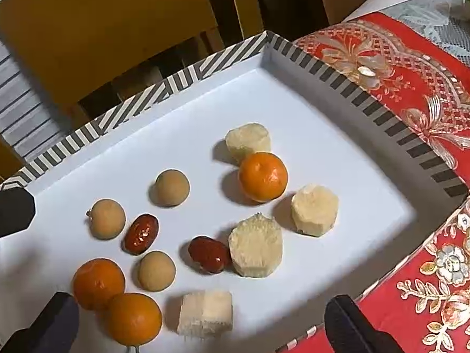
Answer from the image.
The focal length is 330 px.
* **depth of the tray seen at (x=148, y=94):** 26.6cm
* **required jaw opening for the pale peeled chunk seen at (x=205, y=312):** 2.9cm
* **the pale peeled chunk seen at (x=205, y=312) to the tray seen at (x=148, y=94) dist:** 18.8cm
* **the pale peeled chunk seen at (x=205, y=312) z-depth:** 16.5cm
